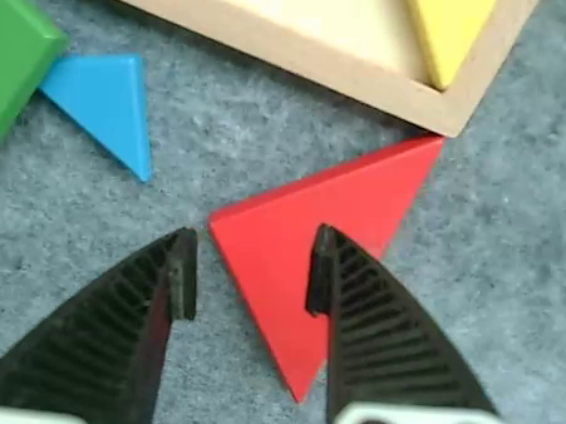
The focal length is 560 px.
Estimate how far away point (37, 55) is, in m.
0.138
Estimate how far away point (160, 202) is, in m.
0.166
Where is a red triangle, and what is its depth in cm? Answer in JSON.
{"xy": [264, 235], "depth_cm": 15.6}
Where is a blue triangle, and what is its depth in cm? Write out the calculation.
Position in the image: (99, 90)
Endpoints: (91, 133), (142, 75)
Size in the image = sqrt((142 - 91)^2 + (133 - 75)^2) = 77 px
Actual size: about 2.1 cm
Distance = focal length * actual size / size in the image = 560 * 2.1 / 77 = 15.3 cm
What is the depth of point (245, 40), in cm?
14.2
